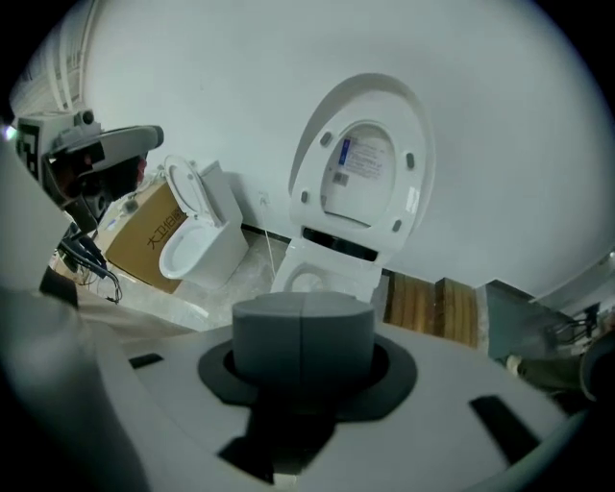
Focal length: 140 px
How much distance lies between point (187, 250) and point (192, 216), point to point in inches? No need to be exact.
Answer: 9
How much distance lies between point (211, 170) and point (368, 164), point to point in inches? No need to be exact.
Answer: 27
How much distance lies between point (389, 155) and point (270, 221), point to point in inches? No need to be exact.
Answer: 33
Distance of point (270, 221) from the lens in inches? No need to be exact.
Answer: 40
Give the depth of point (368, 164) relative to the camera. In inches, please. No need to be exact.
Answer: 16
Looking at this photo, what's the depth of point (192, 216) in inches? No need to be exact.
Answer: 33
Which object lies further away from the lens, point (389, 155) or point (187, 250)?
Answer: point (187, 250)
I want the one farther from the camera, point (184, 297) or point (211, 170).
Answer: point (184, 297)
